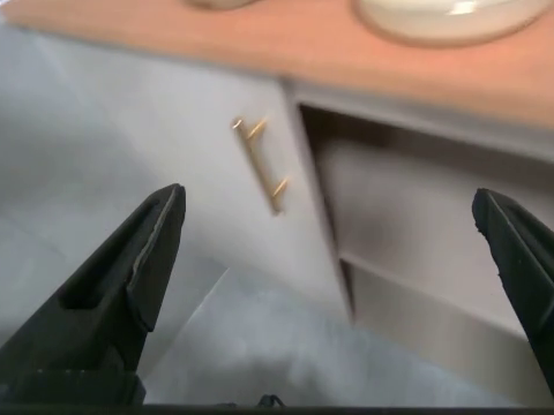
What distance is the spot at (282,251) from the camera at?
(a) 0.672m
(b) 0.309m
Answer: a
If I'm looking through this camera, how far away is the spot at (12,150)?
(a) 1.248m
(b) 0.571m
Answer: b
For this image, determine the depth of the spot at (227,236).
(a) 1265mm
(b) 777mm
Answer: b
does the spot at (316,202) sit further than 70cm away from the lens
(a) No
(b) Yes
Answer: a
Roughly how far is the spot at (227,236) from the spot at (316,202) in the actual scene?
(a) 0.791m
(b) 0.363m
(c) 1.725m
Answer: b
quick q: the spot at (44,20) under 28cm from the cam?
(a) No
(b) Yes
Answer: a
